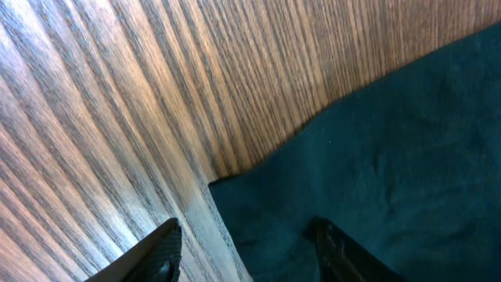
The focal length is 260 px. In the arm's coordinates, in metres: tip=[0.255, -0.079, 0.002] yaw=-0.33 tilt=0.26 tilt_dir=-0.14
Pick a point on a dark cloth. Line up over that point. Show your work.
Dark cloth: pixel (387, 168)
Where the gripper would land: (240, 208)
Offset right in the image ≈ 0.068 m
Offset up in the image ≈ 0.012 m
Image right, in the arm's axes = (cos(yaw), sin(yaw)) = (cos(-0.33), sin(-0.33)) = (0.946, -0.324)
Image up, in the arm's axes = (-sin(yaw), cos(yaw)) = (0.324, 0.946)
Move = offset right * image right + offset up * image up = 0.068 * (0.946, -0.324) + 0.012 * (0.324, 0.946) = (0.068, -0.011) m
Goal = tip + move = (0.255, -0.079) + (0.068, -0.011) = (0.323, -0.090) m
Distance to move = sqrt(0.068^2 + (-0.011)^2) = 0.069 m
Lined up before moving (within 0.02 m)? 0.069 >= 0.02, so no
